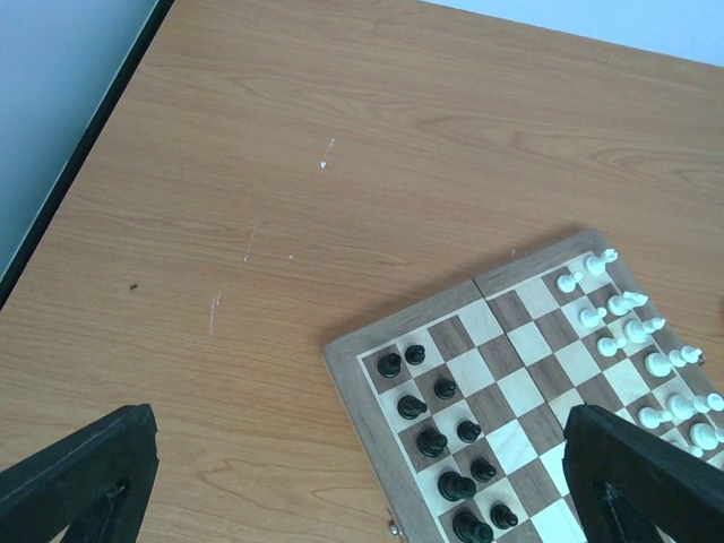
Operator: Range to the spot at pixel (x=362, y=391) in metres? Tell me briefly.
Robot: That's 0.334 meters.
Operator: From this vantage point, how far off is the spot at pixel (x=84, y=110) in metres? Tell me briefly.
Robot: About 0.485 meters from the camera.
Operator: Need depth of the spot at pixel (x=188, y=213) from the camera. Answer in metres. Tell me briefly.
Robot: I'd estimate 0.405 meters.
Operator: Pick the nearer of the spot at pixel (x=379, y=449) and the spot at pixel (x=274, y=204). Tell me briefly.
Robot: Looks like the spot at pixel (x=379, y=449).
Operator: I'd like to know which is nearer the camera: the spot at pixel (x=668, y=178) or the spot at pixel (x=302, y=466). Tell me briefly.
Robot: It's the spot at pixel (x=302, y=466).
Operator: Calculate the distance from the spot at pixel (x=379, y=449) to the spot at pixel (x=362, y=391). Answer in metres. Tell me briefly.
Robot: They're about 0.043 meters apart.
